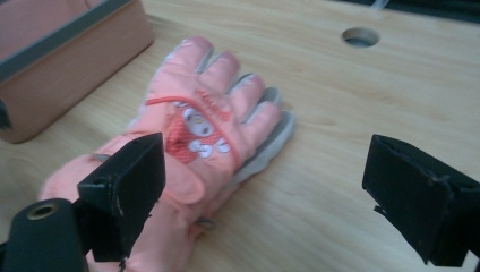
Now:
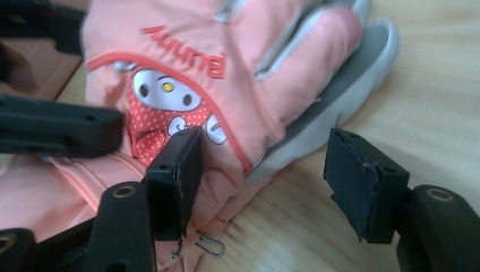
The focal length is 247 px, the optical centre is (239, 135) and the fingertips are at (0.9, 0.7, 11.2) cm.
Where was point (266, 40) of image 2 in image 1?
[245, 109]
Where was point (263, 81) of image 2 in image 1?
[245, 126]
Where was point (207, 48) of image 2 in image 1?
[222, 107]
